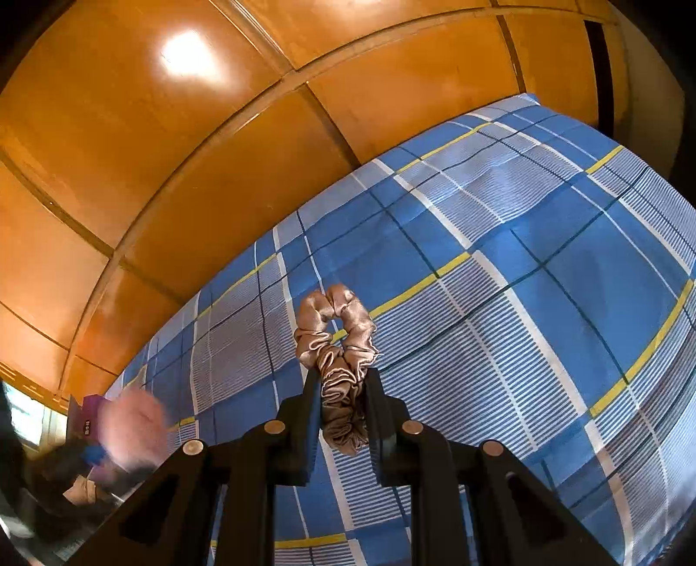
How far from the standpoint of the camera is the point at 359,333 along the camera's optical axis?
127 millimetres

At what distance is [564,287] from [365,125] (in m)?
0.331

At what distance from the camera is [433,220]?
0.239 metres

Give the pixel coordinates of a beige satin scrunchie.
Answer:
[334,335]

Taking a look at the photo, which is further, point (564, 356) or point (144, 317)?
point (144, 317)

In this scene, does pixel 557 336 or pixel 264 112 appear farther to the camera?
pixel 264 112

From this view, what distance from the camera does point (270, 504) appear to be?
0.053 m

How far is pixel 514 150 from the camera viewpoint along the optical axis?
8.91 inches

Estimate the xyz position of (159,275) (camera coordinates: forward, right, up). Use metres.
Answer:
(0.390, -0.322, 0.050)

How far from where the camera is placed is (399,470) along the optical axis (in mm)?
66

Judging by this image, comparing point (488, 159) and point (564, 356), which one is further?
point (488, 159)

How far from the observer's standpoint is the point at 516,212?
19.5 centimetres

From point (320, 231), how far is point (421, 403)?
0.231 meters

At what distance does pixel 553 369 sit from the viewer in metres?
0.131

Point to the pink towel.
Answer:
(131, 431)

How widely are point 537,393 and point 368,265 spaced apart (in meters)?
0.184

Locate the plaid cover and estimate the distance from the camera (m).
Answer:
[544, 305], 0.153 m

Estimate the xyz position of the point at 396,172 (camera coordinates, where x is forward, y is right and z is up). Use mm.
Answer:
(305, 68, 166)

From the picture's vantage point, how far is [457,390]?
16.2 centimetres

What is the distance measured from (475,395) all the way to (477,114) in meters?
0.393
